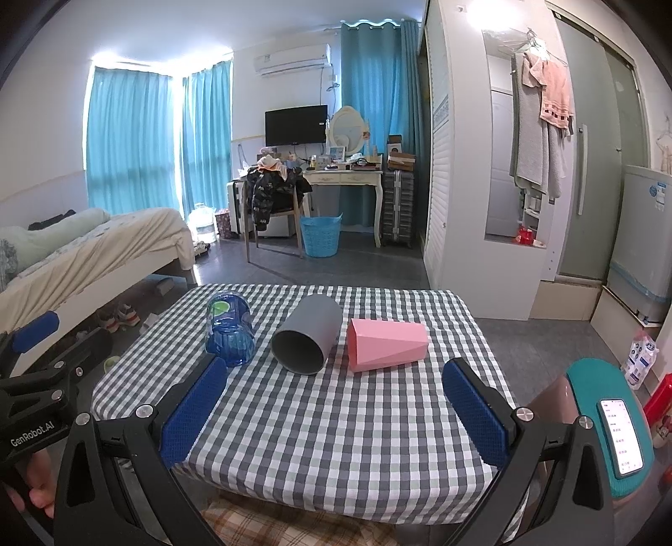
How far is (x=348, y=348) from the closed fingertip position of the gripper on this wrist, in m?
0.207

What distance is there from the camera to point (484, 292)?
1204 millimetres

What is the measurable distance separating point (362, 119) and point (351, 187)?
2.430 ft

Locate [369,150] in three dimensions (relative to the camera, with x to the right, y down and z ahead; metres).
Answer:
(0.341, -1.338, 2.378)

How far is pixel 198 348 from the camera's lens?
0.350 metres

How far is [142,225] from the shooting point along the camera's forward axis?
1199 mm

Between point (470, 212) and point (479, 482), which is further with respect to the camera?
point (470, 212)

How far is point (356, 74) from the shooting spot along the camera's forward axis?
2095mm

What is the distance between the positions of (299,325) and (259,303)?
202 mm

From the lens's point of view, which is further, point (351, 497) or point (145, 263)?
point (145, 263)

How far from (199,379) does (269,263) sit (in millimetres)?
2054

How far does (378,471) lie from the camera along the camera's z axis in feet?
0.625

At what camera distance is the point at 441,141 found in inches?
51.79

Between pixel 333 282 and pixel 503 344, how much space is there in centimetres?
113.2

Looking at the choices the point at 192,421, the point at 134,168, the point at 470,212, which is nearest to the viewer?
the point at 192,421

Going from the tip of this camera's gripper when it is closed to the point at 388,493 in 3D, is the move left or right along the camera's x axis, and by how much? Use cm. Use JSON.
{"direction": "right", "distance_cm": 4.5}

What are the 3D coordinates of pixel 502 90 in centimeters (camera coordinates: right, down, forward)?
(106.5, -122.8, 104.2)

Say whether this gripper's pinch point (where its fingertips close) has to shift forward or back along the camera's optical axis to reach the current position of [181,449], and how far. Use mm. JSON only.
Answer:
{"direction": "back", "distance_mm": 69}

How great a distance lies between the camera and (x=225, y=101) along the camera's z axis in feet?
8.439

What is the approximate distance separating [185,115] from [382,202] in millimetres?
3158

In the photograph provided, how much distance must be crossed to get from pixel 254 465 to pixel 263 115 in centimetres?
323.9

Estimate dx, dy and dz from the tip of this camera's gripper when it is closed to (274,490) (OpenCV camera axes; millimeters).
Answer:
(-56, 150, 43)

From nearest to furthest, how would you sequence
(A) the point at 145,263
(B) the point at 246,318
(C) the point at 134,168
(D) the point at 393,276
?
1. (B) the point at 246,318
2. (A) the point at 145,263
3. (D) the point at 393,276
4. (C) the point at 134,168

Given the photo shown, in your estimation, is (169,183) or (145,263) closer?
(145,263)

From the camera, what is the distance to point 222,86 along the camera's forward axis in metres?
2.482

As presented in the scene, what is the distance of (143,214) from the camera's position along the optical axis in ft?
4.321

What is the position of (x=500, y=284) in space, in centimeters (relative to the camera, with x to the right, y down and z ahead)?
(86.2, 1.4, 116.0)
